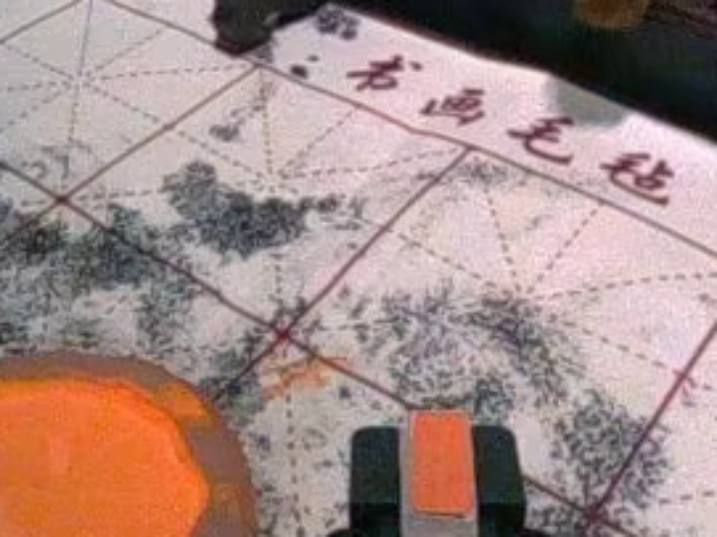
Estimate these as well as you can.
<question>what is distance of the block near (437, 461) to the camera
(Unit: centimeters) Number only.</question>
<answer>15.7</answer>
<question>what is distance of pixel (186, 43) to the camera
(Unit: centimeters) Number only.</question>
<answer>41.7</answer>
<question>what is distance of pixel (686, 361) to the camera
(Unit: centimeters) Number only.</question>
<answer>28.8</answer>
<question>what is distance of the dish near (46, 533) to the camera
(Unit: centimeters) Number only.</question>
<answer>24.9</answer>
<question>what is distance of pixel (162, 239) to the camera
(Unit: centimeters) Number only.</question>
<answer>33.6</answer>
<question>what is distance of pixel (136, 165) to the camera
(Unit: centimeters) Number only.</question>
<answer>36.3</answer>
